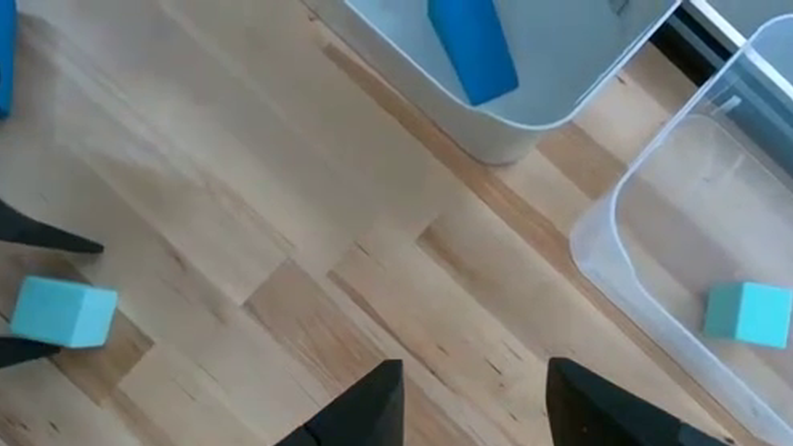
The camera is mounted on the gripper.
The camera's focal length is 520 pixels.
Question: The blue block seen at <474, 47> stays where it is. Does the teal cube seen at <750, 313> need to be moved left or right to reach it?
Answer: Left

Question: To put the teal cube seen at <750, 313> at the blue block seen at <474, 47>, which way in the frame must it move? Answer with up or down.
Answer: Up

